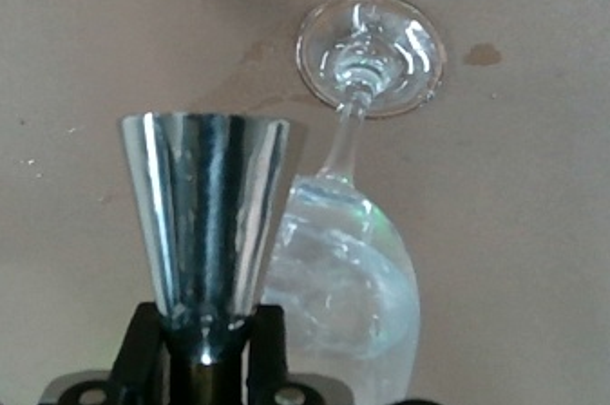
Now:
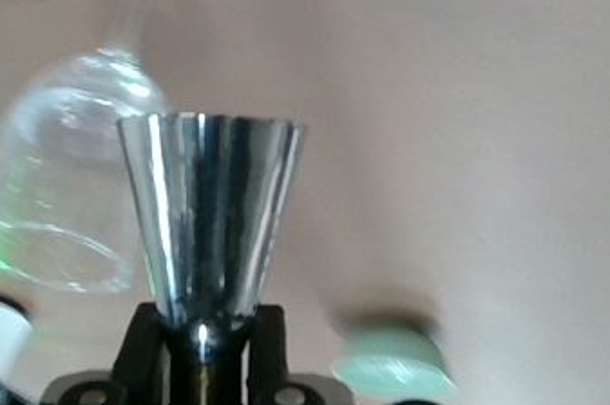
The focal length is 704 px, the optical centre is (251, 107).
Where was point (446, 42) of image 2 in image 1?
out of view
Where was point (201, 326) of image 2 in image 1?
moved
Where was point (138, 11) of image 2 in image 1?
[338, 141]
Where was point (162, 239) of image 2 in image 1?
moved
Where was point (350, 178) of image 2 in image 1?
[591, 377]
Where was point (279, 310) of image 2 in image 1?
on the gripper
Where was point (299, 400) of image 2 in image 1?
on the gripper
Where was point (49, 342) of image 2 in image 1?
out of view
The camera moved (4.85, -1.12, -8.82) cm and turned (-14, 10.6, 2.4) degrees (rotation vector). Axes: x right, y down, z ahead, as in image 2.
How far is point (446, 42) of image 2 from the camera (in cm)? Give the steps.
In image 1: out of view, so can't triangulate
Depth ≈ 43.6 cm
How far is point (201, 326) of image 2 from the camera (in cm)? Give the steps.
In image 1: it moved, so can't triangulate
Depth ≈ 13.4 cm
